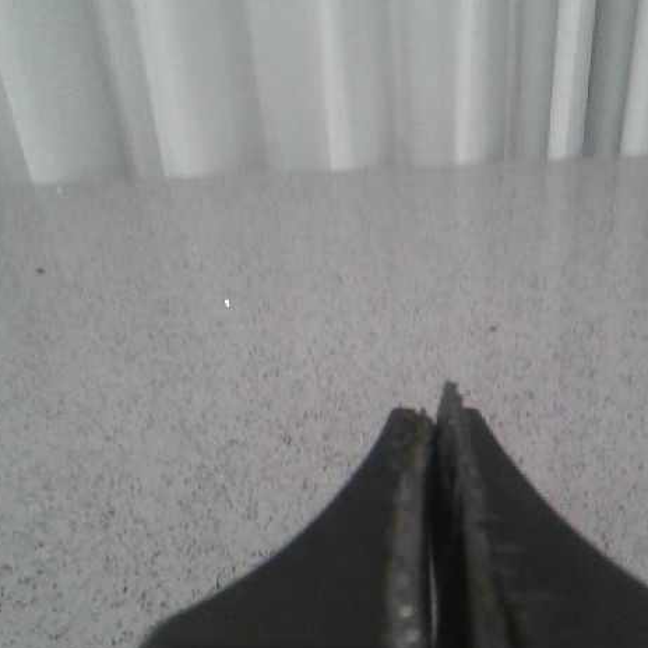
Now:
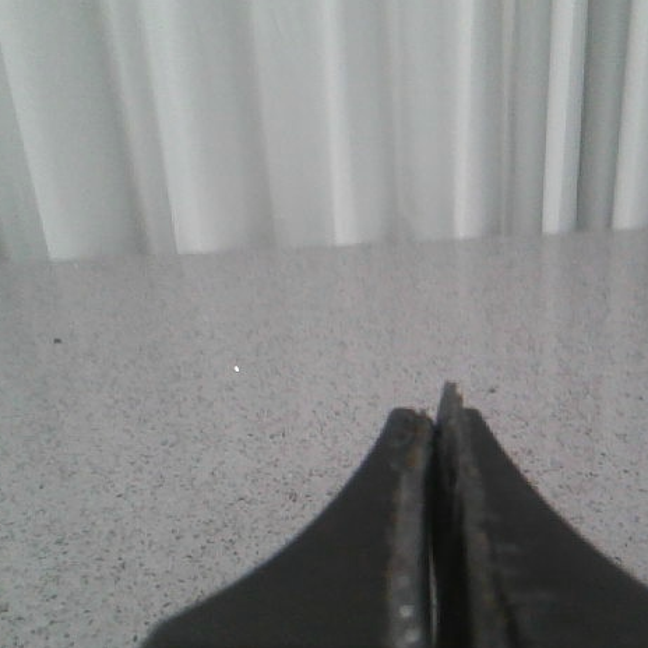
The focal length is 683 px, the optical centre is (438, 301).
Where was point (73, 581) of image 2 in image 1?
[60, 528]
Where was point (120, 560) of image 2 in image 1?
[109, 506]
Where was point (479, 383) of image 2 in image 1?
[480, 321]
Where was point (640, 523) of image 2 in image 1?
[644, 470]
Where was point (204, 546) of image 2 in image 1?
[195, 492]
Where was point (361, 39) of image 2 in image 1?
out of view
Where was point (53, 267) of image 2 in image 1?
[35, 191]
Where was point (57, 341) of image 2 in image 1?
[40, 271]
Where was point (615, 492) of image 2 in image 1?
[618, 438]
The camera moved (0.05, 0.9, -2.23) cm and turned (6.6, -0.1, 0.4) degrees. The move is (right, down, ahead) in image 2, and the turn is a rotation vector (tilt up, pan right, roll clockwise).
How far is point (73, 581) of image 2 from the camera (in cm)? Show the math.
In image 1: (60, 528)
Lens distortion: small
Without the rotation = (60, 528) rotated by (-6.6, 0.1, -0.4) degrees = (46, 622)
Parallax in y = 622 - 581 = 41 px
Pixels from centre = 622 - 301 = 321 px
Depth = (focal length · move down - pixels from centre · move ahead) / parallax = (683 · 0.9 - 321 · (-2.23)) / 41 = (614.7 - (-715.83)) / 41 = 1330.53 / 41 = 32.5 cm
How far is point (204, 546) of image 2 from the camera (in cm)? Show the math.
In image 1: (195, 492)
Lens distortion: small
Without the rotation = (195, 492) rotated by (-6.6, 0.1, -0.4) degrees = (188, 582)
Parallax in y = 582 - 546 = 36 px
Pixels from centre = 582 - 301 = 281 px
Depth = (focal length · move down - pixels from centre · move ahead) / parallax = (683 · 0.9 - 281 · (-2.23)) / 36 = (614.7 - (-626.63)) / 36 = 1241.33 / 36 = 34.5 cm
